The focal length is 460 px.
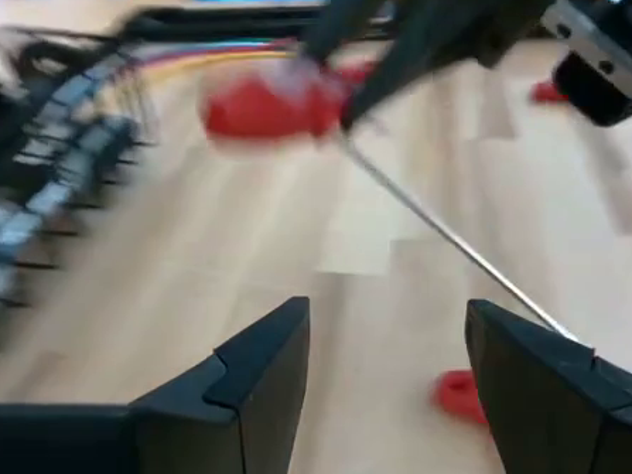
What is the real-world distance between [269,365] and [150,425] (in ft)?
0.110

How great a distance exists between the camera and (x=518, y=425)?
3.02 inches

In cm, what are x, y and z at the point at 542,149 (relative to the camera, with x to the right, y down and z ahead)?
(17.1, -6.6, 33.5)

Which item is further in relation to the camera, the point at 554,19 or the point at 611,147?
the point at 611,147

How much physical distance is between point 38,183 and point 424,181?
0.826ft

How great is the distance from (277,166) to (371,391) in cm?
20.0

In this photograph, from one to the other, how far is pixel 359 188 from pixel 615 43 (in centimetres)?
18.8

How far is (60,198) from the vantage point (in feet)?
0.973

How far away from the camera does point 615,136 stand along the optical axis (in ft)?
1.107

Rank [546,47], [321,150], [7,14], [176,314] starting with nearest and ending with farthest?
[176,314]
[321,150]
[546,47]
[7,14]

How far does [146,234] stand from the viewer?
30.9 cm

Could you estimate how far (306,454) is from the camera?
0.188m

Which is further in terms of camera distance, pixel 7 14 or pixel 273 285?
pixel 7 14

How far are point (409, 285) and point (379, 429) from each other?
8.4 centimetres

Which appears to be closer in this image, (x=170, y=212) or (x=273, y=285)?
(x=273, y=285)

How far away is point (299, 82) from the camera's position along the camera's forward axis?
0.478ft

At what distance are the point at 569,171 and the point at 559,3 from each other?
18.6 centimetres

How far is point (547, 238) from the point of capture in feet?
0.869

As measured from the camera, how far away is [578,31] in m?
0.156

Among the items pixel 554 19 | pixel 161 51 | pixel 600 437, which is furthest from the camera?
pixel 161 51

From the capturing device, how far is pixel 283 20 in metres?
0.559

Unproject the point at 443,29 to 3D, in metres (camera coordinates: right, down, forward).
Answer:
(0.042, -0.068, 0.148)

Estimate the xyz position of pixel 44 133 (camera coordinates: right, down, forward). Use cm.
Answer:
(-20.0, -7.6, 35.0)
